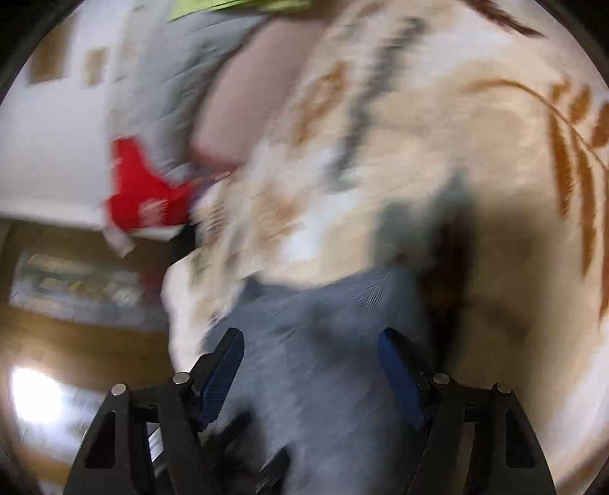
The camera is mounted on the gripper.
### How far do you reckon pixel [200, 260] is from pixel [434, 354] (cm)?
72.7

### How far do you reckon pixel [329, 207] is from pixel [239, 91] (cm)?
41.5

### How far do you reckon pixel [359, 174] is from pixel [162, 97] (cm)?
53.6

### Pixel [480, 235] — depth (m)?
0.091

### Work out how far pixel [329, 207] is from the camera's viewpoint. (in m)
0.204

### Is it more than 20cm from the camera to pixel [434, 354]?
no

